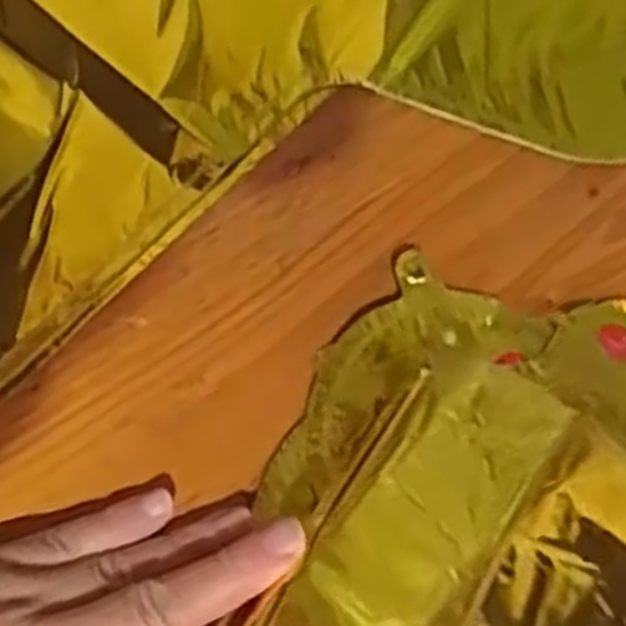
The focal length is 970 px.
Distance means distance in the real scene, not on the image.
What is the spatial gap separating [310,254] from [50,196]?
9.7 cm

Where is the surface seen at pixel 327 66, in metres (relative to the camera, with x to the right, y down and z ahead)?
(0.005, -0.098, 0.392)

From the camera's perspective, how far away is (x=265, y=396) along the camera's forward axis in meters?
0.334

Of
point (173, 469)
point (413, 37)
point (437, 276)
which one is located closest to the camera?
point (173, 469)

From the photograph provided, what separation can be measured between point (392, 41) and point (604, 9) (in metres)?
0.096

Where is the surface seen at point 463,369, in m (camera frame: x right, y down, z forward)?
(0.048, 0.019, 0.335)

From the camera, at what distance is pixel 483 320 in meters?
0.359

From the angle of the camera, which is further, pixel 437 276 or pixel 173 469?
pixel 437 276

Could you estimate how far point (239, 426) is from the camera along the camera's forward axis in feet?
1.078

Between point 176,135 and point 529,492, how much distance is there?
0.578 ft

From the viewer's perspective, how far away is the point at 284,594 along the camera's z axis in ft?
0.962

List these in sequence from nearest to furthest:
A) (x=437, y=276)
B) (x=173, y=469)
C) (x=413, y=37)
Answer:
(x=173, y=469) → (x=437, y=276) → (x=413, y=37)

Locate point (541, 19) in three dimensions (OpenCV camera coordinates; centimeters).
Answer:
(9.2, -12.1, 42.3)

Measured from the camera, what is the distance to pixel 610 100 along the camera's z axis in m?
0.419

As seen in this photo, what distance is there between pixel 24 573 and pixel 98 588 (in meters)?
0.022

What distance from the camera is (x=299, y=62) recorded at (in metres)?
0.391

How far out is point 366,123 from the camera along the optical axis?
0.389m

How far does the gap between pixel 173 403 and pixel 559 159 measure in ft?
0.601

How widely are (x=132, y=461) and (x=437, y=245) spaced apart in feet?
0.458

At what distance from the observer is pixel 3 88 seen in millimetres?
356

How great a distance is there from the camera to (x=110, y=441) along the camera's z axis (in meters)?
0.317

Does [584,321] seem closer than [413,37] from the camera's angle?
Yes

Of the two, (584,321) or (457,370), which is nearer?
(457,370)
